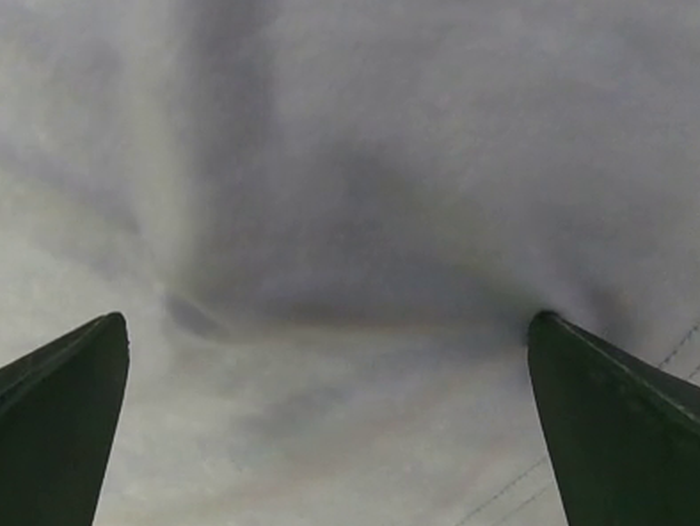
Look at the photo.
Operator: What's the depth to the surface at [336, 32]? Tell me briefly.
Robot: The camera sees the surface at [336, 32] at a depth of 12.6 centimetres.
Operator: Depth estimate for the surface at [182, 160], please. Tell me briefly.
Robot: The surface at [182, 160] sits 14.5 centimetres from the camera.
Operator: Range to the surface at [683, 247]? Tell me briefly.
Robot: The camera is separated from the surface at [683, 247] by 13.6 centimetres.
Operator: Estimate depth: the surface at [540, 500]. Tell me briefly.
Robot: The surface at [540, 500] appears at a camera distance of 17.8 centimetres.
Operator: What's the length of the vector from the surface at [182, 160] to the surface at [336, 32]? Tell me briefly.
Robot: The surface at [336, 32] lies at a distance from the surface at [182, 160] of about 4.3 centimetres.
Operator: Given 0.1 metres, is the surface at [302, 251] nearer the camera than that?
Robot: no
